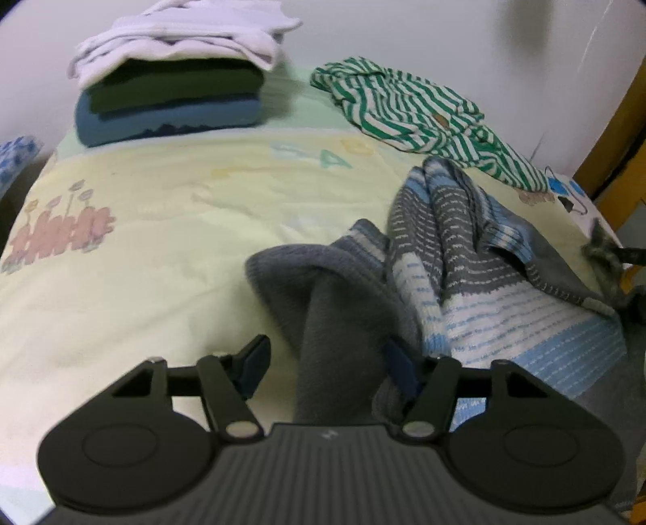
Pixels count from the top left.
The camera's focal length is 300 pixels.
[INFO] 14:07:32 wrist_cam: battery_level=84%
Query: Quick one: depth of the grey sweater near (504, 282)?
Result: About 0.244 m.
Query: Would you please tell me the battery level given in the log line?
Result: 84%
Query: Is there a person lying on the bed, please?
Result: No.
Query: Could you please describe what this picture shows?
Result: A black gripper faces a bed with a pale yellow patterned sheet, on which there are a stack of folded clothes, a crumpled green and white striped garment and a grey and blue striped knit garment.
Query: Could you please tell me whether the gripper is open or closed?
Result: It is open.
